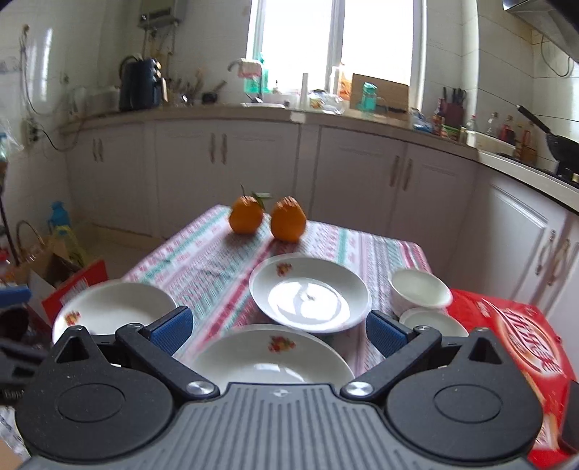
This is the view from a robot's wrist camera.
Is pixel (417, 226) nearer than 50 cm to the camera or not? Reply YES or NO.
NO.

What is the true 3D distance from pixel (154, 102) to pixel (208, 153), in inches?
Approx. 19.2 in.

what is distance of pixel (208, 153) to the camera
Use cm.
Approx. 120.2 cm.

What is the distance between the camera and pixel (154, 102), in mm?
Approx. 1200 mm.

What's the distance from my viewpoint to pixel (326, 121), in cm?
Approx. 101.5 cm.

